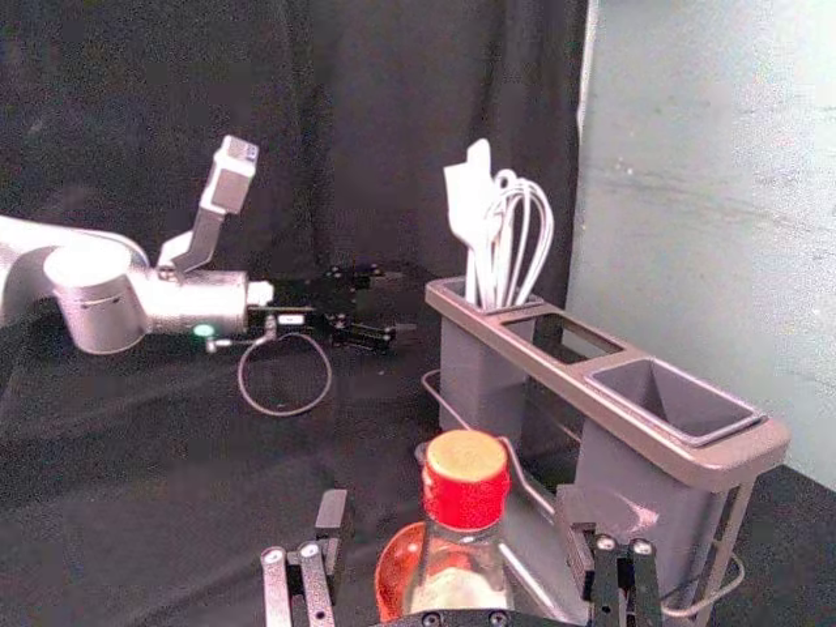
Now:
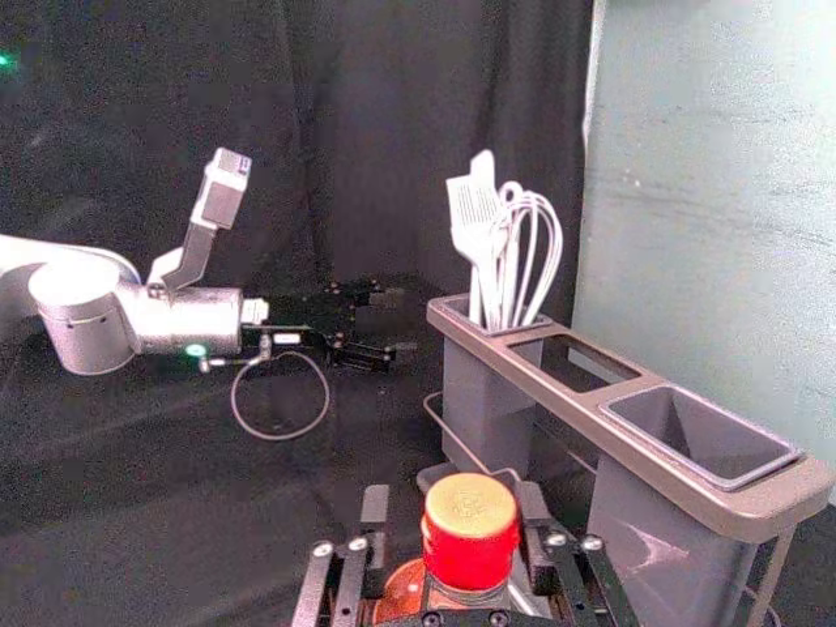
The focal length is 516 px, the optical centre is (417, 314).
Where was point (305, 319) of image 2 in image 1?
[308, 301]
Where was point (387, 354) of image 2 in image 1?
[387, 334]
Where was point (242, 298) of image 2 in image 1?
[248, 281]
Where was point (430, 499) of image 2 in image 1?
[431, 453]
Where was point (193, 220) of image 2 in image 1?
[203, 205]
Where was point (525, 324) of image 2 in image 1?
[518, 304]
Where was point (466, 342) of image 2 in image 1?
[463, 321]
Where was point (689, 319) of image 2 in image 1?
[678, 304]
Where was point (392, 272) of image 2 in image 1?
[392, 256]
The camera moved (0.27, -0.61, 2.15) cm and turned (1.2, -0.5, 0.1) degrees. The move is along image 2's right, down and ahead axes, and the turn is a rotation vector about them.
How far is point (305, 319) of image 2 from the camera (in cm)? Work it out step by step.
In image 1: (308, 301)
Lens distortion: small
Corrected for the turn = (308, 301) rotated by (-1.2, 0.5, -0.1) degrees = (313, 312)
Shift in x = 313 - 305 = 8 px, too small to triangulate
Estimated depth ≈ 44.8 cm
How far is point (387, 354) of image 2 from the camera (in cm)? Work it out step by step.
In image 1: (387, 334)
Lens distortion: small
Corrected for the turn = (387, 334) rotated by (-1.2, 0.5, -0.1) degrees = (392, 345)
Shift in y = 345 - 354 = -9 px, too small to triangulate
Estimated depth ≈ 43.6 cm
